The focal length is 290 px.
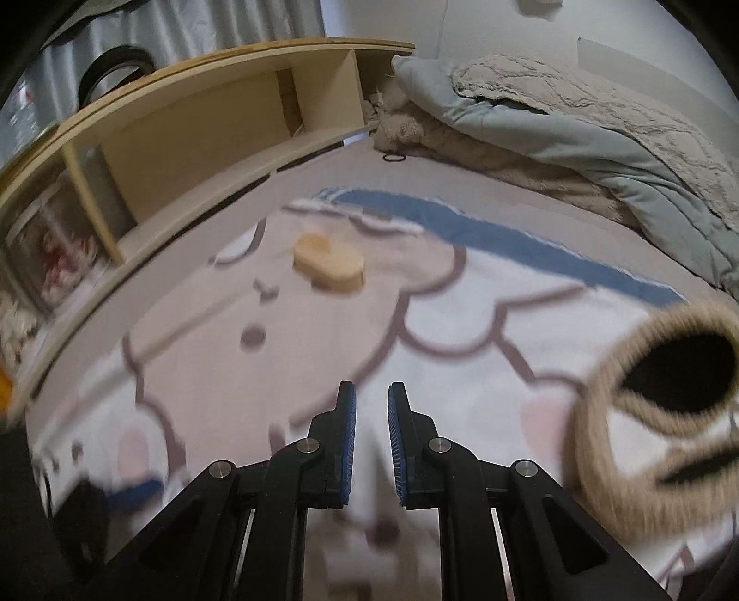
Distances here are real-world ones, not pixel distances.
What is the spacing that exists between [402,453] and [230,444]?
0.505ft

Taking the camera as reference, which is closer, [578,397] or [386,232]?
[578,397]

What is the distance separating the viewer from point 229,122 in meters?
0.571

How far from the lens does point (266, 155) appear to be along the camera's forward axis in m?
0.605

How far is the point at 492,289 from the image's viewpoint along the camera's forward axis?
0.229m

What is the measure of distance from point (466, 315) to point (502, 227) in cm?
15.8

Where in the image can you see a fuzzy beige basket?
(646, 398)

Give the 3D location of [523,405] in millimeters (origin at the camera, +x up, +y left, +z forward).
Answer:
(-60, -105, 170)

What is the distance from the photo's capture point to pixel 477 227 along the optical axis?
304 millimetres

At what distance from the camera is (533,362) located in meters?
0.188

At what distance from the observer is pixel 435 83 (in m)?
0.384

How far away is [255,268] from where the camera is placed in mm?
281

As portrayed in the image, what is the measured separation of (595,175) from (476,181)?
0.741 ft

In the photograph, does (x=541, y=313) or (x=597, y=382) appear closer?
(x=597, y=382)

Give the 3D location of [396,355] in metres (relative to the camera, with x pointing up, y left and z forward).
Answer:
(-0.029, -0.019, 0.216)

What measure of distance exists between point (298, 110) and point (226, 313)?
0.832 meters

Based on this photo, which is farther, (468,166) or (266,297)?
(468,166)

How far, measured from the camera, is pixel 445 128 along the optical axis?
0.450 m
